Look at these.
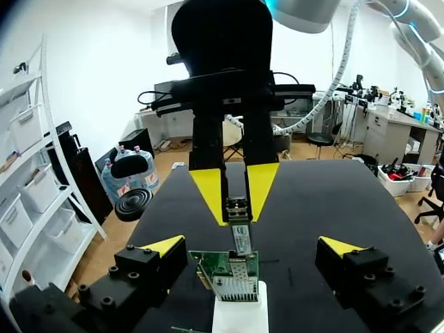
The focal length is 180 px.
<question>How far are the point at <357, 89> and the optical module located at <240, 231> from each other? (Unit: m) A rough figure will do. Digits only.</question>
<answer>2.4</answer>
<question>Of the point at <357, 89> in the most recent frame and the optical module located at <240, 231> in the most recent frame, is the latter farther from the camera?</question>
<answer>No.</answer>
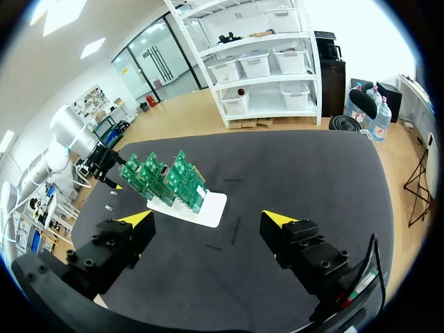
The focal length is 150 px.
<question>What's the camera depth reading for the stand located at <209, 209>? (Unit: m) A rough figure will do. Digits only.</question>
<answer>0.3</answer>
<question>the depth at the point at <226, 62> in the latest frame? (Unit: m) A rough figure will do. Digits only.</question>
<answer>1.2</answer>
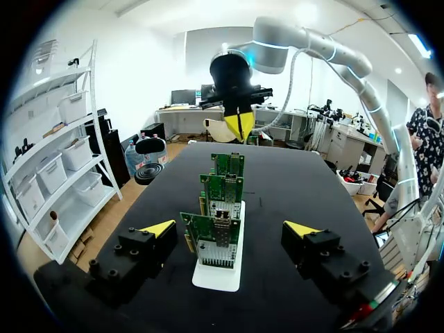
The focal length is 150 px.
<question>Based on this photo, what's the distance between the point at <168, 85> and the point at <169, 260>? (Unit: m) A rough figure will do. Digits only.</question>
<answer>3.4</answer>
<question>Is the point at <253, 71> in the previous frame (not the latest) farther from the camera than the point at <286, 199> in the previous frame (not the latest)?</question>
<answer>Yes.</answer>
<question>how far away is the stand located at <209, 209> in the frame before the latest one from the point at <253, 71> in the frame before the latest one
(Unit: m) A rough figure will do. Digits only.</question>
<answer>1.3</answer>
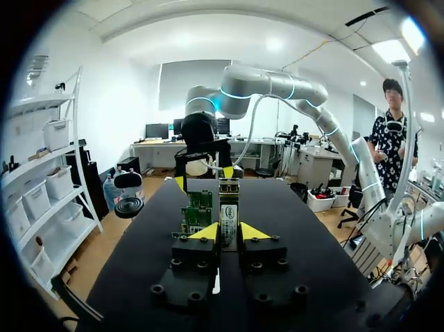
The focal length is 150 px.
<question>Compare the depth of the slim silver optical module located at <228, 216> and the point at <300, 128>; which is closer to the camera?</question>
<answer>slim silver optical module located at <228, 216></answer>
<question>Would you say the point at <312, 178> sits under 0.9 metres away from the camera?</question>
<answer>No.</answer>
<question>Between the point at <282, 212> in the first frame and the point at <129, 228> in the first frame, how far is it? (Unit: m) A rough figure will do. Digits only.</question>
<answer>1.5</answer>
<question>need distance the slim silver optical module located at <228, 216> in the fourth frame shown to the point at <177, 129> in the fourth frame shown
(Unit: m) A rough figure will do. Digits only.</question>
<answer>3.0</answer>
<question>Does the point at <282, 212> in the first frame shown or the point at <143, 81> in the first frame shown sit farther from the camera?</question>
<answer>point at <143, 81> in the first frame shown</answer>
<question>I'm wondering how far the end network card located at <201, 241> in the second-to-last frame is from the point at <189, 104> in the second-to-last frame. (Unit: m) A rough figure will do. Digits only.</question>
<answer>3.2</answer>
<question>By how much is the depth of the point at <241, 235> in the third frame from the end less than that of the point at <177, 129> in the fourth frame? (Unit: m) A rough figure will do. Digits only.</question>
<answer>2.6</answer>
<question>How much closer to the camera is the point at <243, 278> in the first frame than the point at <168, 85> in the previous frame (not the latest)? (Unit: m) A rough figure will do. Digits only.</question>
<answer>2.5</answer>
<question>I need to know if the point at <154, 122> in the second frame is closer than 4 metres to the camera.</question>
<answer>Yes.</answer>
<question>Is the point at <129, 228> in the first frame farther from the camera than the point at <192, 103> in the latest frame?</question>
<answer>Yes.</answer>
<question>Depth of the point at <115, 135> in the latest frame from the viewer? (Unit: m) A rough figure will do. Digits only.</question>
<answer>1.9</answer>
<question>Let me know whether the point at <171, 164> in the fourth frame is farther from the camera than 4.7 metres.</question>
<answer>No.</answer>
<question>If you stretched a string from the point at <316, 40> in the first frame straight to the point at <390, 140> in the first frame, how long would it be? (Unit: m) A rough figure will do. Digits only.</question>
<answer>1.9</answer>
